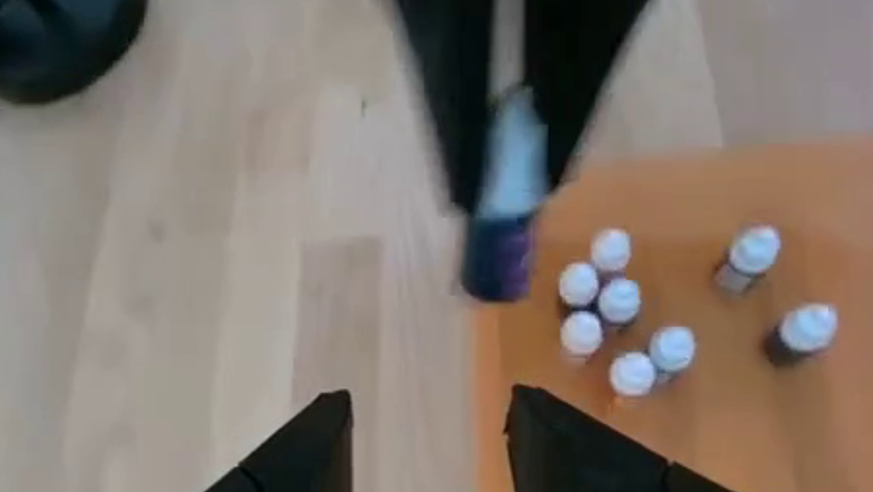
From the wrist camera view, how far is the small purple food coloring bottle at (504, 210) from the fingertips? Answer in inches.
2.4 inches.
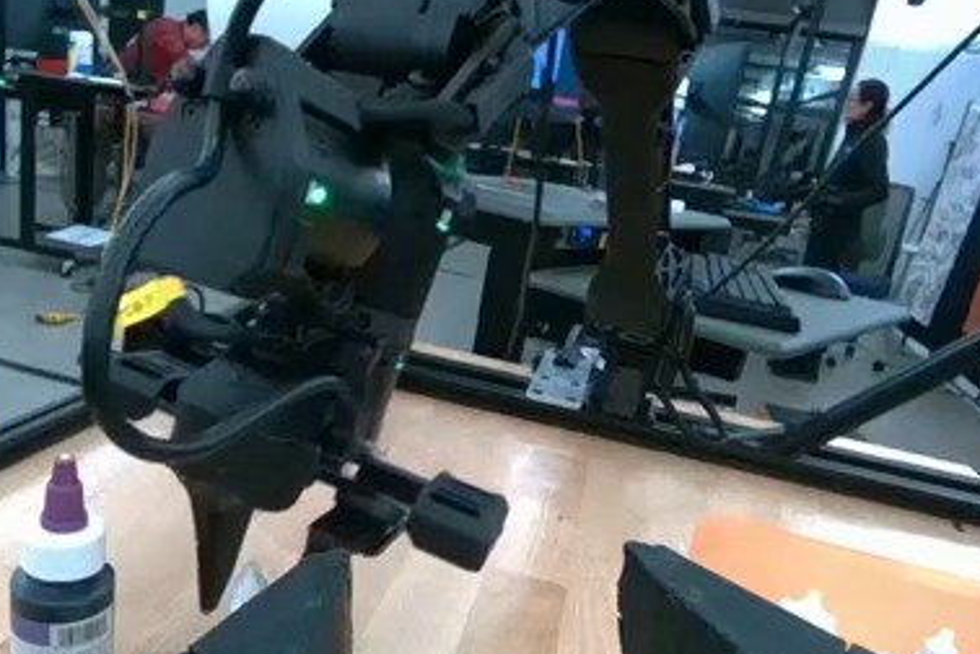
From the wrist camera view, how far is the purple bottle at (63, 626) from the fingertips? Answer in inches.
8.5 inches.
